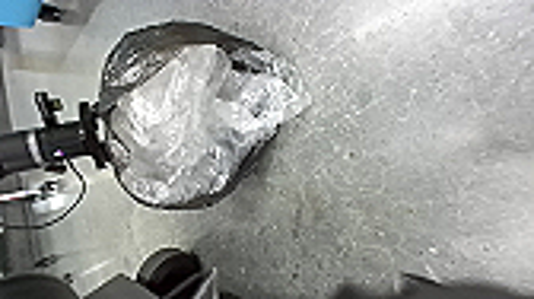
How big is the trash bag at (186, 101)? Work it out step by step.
True span ≈ 25.8 cm
Edge pixels: (117, 178), (244, 40)
Span in pixels = √((244 − 117)² + (178 − 40)²) = 188 px
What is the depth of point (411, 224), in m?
0.348
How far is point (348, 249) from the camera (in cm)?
40.8
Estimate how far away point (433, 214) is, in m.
0.331
